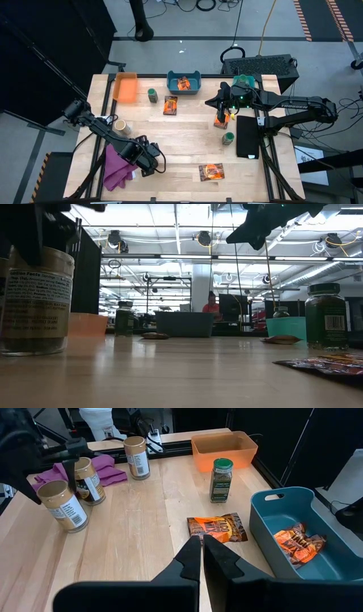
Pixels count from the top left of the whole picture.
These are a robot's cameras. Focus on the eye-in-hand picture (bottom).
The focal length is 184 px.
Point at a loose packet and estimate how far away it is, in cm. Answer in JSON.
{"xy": [218, 528], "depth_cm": 40.3}
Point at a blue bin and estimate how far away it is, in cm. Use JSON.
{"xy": [267, 530], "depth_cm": 32.3}
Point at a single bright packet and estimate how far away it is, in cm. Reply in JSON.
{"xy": [298, 547], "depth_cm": 36.0}
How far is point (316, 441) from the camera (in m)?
1.38
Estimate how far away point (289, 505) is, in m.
0.41
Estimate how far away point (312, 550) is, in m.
0.35
